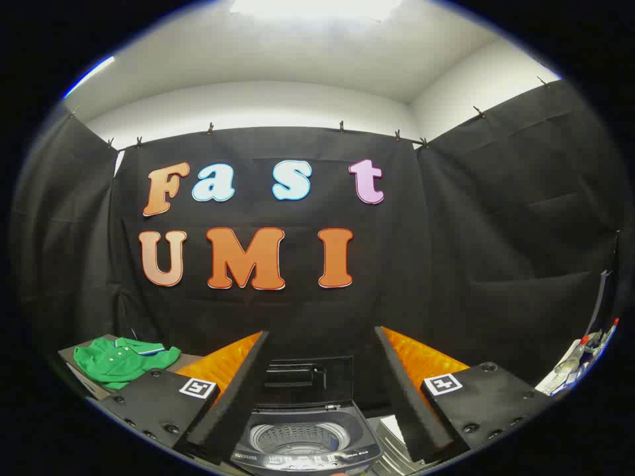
* **the point at x=456, y=121/the point at x=421, y=319 closer to camera:** the point at x=421, y=319
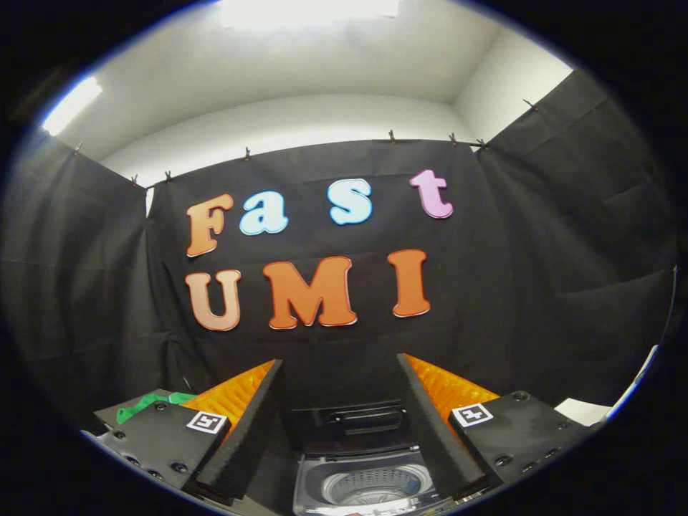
* **the point at x=211, y=339/the point at x=146, y=182 closer to camera:** the point at x=211, y=339
